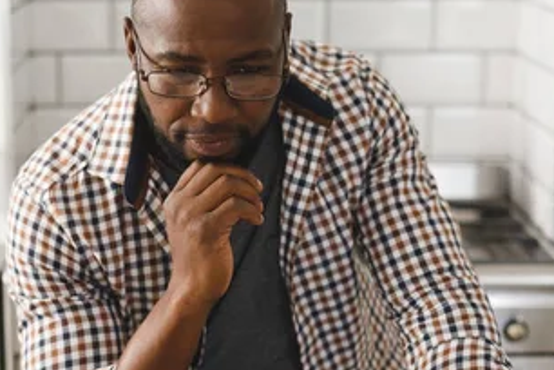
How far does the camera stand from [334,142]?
5.98 feet

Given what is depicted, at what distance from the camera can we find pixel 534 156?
3.03 meters

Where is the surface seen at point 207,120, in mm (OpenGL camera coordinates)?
(-74, 69, -1482)

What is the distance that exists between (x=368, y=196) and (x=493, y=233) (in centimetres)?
118

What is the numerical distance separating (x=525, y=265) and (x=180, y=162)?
116 cm

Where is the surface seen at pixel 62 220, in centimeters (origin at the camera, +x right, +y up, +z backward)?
(-27, -4, -172)

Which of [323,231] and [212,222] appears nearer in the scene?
[212,222]

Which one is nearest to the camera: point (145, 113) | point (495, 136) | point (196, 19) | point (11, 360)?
point (196, 19)

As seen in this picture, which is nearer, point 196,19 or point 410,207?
point 196,19

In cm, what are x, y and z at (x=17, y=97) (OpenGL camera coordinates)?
(-54, 18, -287)

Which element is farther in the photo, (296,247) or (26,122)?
(26,122)

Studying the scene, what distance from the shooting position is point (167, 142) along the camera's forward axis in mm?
1586

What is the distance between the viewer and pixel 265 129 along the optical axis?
67.6 inches

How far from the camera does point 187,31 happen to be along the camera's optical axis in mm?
1456

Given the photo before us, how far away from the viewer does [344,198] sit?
1.84 m

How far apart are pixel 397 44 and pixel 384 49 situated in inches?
1.2

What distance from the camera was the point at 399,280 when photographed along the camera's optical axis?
178cm

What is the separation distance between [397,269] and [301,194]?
0.16 m

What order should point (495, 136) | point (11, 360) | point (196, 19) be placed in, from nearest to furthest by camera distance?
point (196, 19) < point (11, 360) < point (495, 136)

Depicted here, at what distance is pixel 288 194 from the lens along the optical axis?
181 cm

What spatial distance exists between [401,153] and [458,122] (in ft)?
4.55

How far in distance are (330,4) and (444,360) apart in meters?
1.59

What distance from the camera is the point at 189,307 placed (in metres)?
1.55
